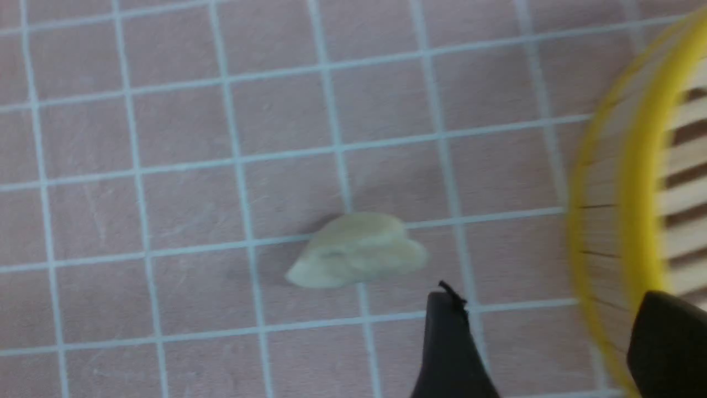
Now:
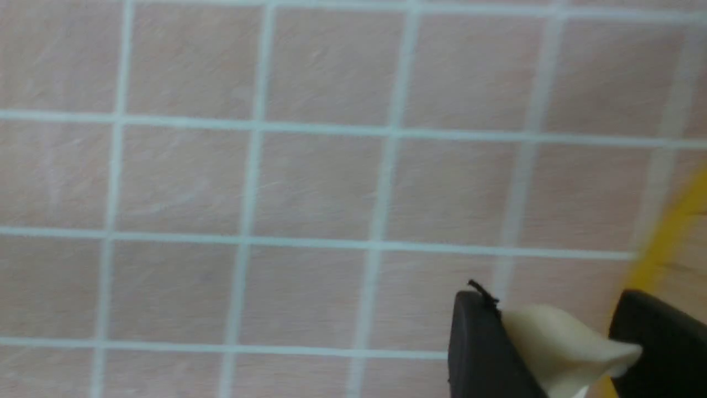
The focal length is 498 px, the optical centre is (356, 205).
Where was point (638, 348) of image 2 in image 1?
on the gripper
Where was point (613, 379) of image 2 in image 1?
on the gripper
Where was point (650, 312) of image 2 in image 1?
on the gripper
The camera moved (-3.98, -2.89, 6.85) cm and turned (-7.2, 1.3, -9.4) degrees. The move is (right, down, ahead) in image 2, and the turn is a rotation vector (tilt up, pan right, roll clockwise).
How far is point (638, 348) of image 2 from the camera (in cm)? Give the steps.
In image 1: it moves with the camera, so can't triangulate
Estimated depth ≈ 10.0 cm
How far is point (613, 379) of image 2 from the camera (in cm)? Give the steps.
In image 1: it moves with the camera, so can't triangulate
Estimated depth ≈ 11.0 cm
